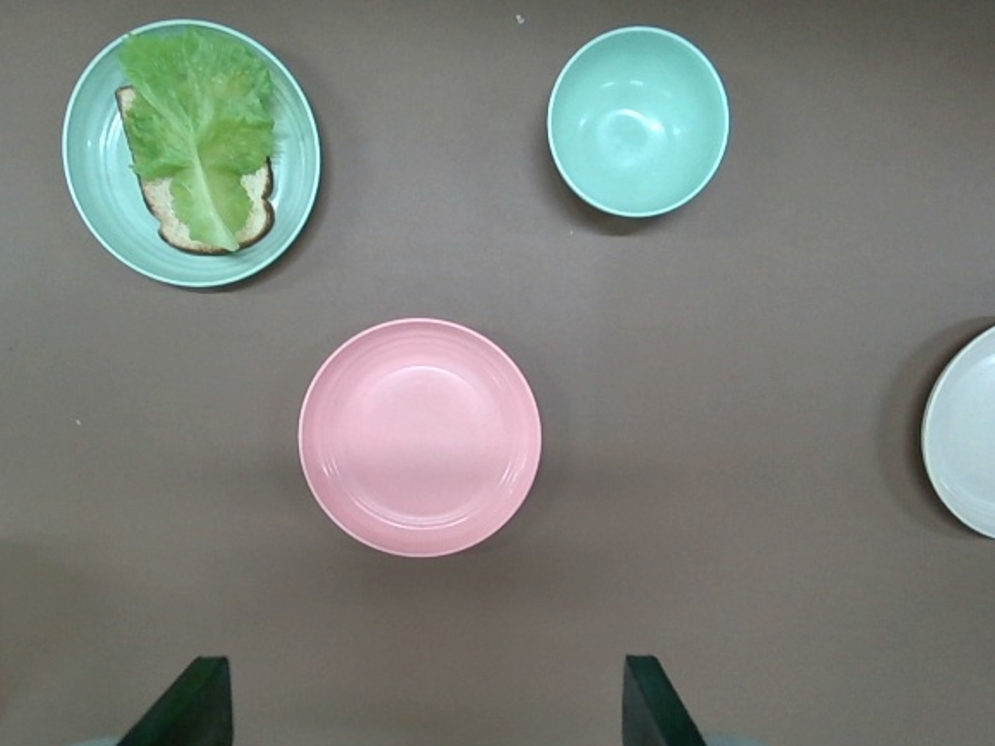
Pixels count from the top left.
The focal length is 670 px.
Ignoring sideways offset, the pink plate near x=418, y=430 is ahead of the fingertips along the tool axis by 410 mm.
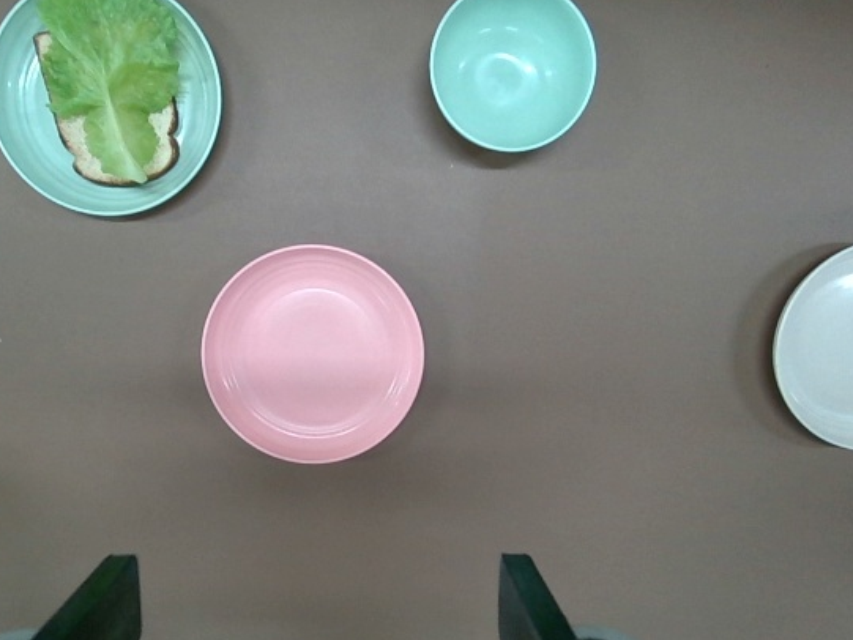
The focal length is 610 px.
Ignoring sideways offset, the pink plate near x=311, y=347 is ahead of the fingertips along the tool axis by 410 mm.
